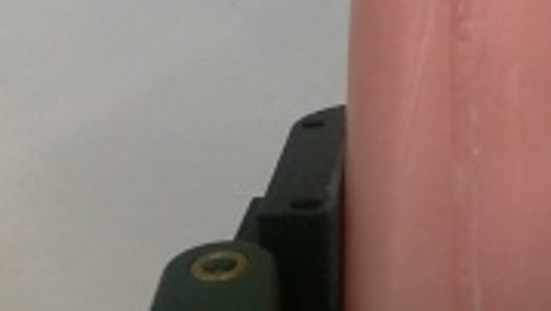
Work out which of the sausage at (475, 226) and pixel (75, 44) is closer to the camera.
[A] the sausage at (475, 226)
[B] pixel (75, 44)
A
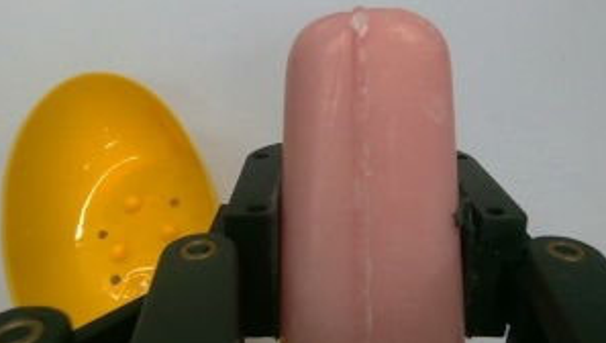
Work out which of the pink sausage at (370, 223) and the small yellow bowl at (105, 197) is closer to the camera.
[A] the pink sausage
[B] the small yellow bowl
A
